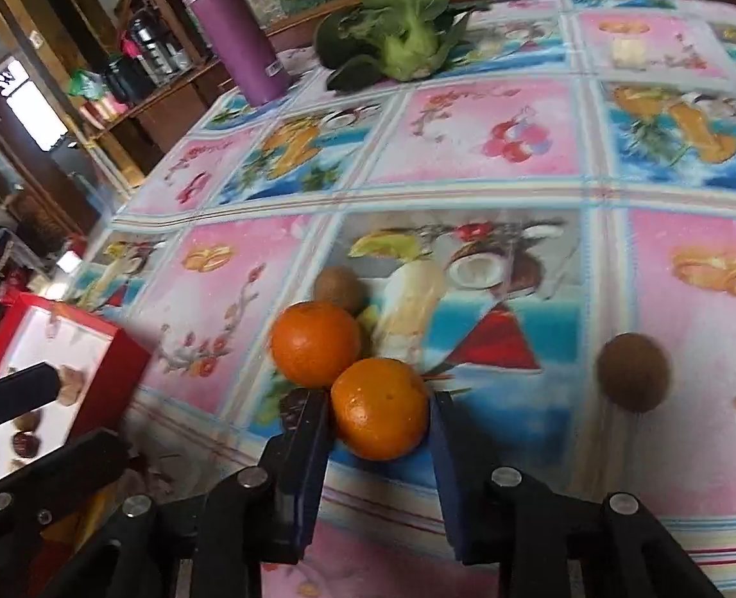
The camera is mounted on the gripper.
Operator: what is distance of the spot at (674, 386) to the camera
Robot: Approximately 10.0 centimeters.
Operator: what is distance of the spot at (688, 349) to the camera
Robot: Approximately 10.4 centimeters.
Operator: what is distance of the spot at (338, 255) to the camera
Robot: Approximately 19.9 centimeters.
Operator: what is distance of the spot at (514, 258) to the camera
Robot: Approximately 15.7 centimeters.
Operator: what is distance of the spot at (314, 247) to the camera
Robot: Approximately 21.1 centimeters.
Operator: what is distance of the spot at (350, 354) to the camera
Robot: Approximately 14.0 centimeters.
